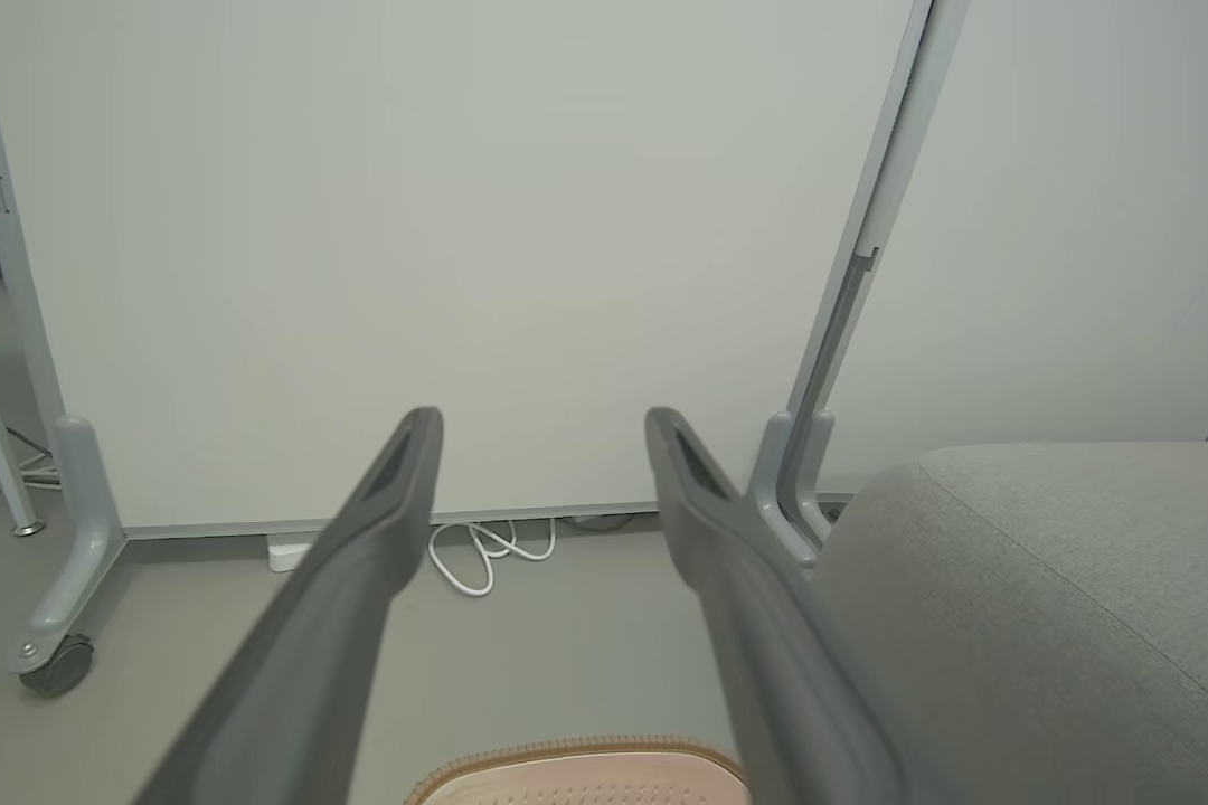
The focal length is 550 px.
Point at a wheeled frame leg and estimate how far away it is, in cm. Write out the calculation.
Location: (53, 652)
Edges: (47, 694), (97, 445)
Size in pixels = sqrt((97 - 47)^2 + (694 - 445)^2) = 254 px
Physical size ≈ 27.5 cm
Distance = focal length * physical size / size in pixels = 550 * 27.5 / 254 = 59.5 cm
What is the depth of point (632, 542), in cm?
90.0
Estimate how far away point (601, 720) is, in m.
0.62
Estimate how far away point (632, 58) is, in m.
0.59
